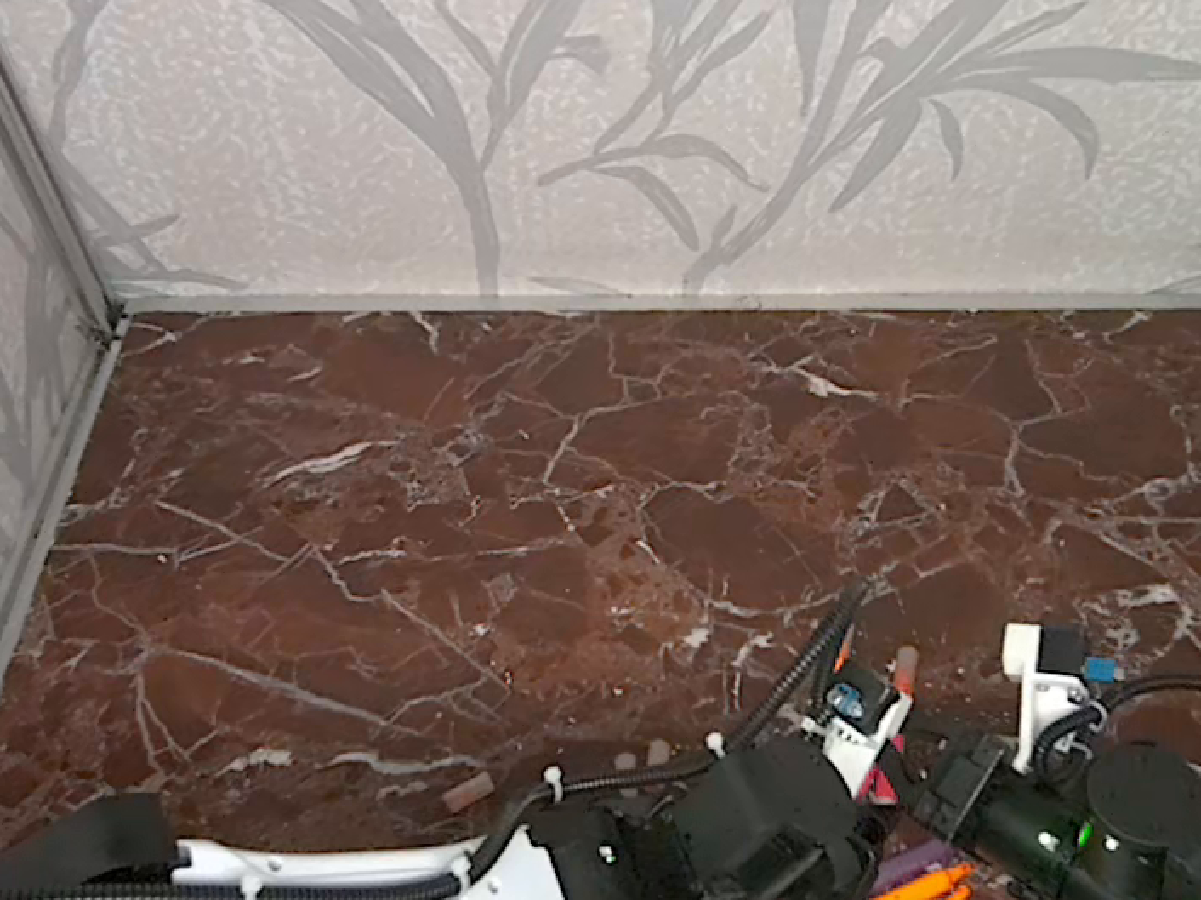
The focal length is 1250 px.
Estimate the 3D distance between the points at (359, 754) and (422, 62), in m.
0.573
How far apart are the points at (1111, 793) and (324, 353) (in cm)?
82.8
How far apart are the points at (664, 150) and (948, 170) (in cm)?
26.9
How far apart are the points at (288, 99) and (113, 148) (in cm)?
17.6
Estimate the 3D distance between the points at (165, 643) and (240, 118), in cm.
46.3
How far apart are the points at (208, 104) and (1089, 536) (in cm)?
85.1
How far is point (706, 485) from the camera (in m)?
1.101
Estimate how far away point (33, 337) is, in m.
1.166
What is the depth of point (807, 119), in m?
1.128
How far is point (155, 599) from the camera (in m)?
1.030
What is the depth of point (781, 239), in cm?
122.4
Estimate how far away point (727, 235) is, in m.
1.222
